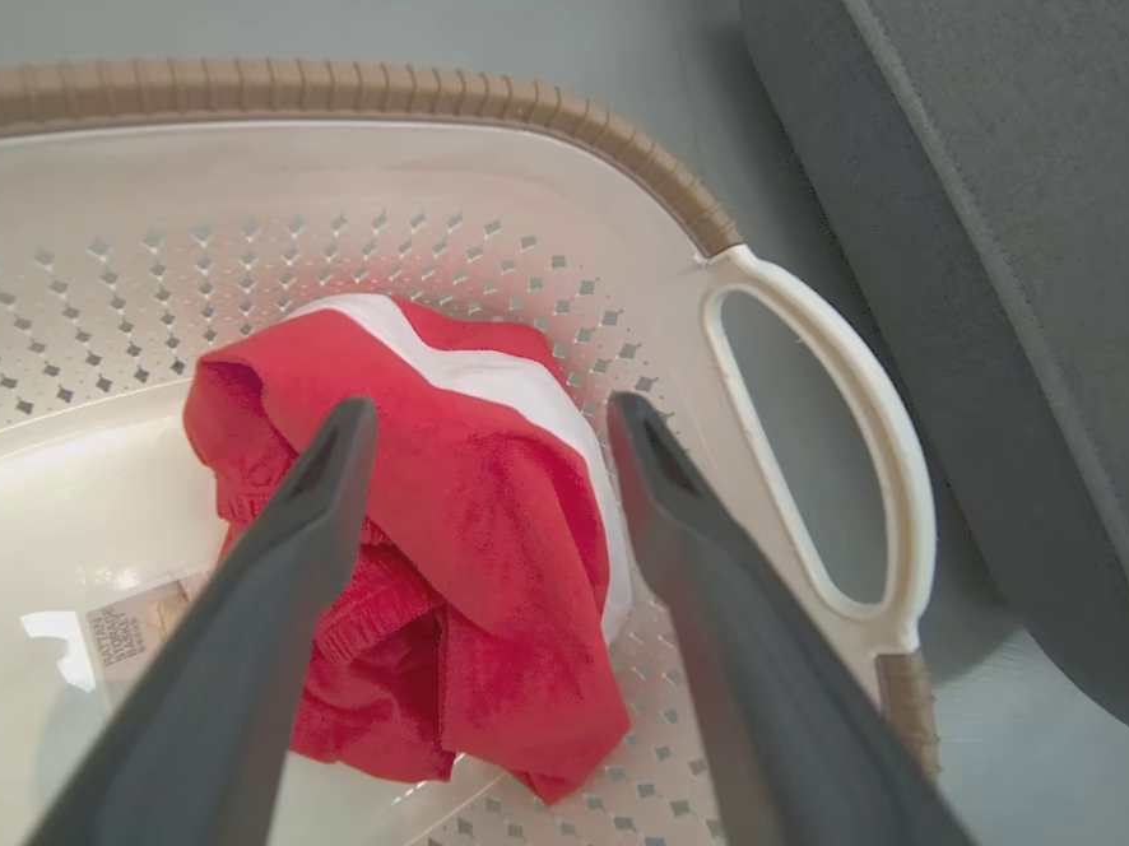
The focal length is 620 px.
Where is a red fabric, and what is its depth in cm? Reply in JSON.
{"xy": [459, 659], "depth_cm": 18.7}
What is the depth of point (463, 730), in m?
0.19
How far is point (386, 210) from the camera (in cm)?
19.6
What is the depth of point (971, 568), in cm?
38.4
